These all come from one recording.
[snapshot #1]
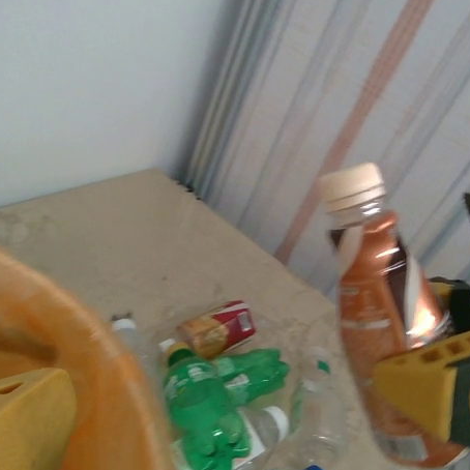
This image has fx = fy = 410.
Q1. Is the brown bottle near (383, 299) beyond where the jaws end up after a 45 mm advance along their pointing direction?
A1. Yes

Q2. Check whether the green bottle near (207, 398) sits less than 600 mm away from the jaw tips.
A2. Yes

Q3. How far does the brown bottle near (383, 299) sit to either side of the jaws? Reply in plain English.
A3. It's 59 mm to the right.

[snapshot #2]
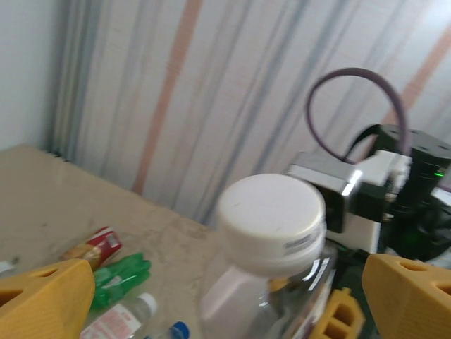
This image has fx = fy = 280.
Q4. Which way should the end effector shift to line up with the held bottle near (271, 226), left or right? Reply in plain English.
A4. Right, as far as I can tell.

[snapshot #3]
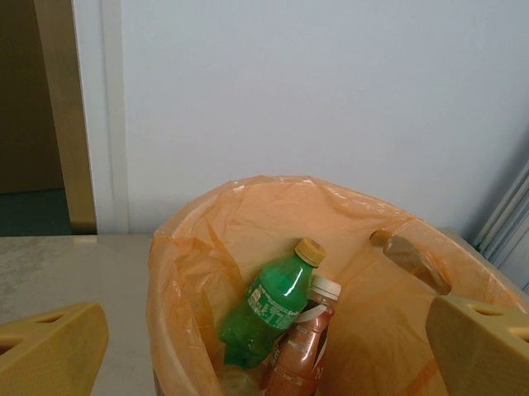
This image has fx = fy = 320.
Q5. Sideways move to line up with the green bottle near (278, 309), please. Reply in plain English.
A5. That's 15 mm to the right.

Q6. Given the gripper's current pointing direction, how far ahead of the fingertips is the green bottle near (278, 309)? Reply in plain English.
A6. Roughly 179 mm ahead of the tips.

